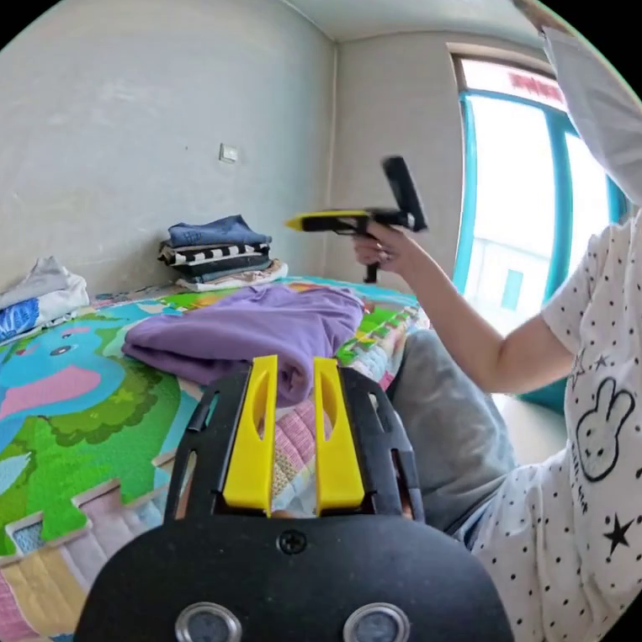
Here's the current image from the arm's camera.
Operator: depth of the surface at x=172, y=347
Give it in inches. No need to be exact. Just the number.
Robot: 10
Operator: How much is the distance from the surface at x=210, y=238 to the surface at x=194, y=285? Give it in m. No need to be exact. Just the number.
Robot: 0.20
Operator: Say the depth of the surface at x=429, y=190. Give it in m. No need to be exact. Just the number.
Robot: 1.74
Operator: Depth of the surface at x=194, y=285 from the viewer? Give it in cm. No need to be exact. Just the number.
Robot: 88
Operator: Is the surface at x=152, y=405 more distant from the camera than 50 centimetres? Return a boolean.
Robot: false
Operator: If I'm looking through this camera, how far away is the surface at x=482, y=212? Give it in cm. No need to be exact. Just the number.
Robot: 169
